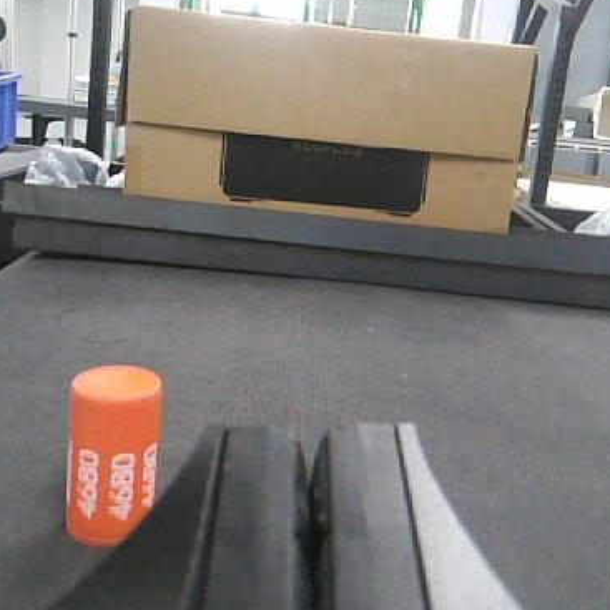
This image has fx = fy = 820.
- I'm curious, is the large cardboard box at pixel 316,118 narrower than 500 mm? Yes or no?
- yes
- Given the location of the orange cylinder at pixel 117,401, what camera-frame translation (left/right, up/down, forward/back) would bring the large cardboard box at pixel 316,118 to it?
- left 110 mm / down 222 mm / back 543 mm
